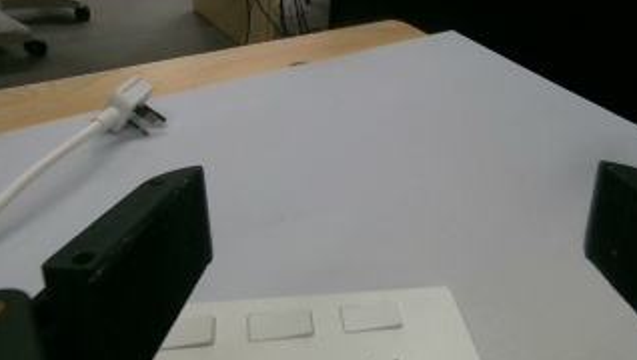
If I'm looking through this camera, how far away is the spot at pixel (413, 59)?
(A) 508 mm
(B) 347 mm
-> A
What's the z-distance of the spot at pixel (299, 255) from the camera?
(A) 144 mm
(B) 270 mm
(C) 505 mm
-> B
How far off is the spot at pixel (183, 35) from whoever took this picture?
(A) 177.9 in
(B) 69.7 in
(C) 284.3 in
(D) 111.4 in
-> B
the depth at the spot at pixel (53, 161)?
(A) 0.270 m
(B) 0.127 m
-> A
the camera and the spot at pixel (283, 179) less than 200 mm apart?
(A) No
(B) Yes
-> A
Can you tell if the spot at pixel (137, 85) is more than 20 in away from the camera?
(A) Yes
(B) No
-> B
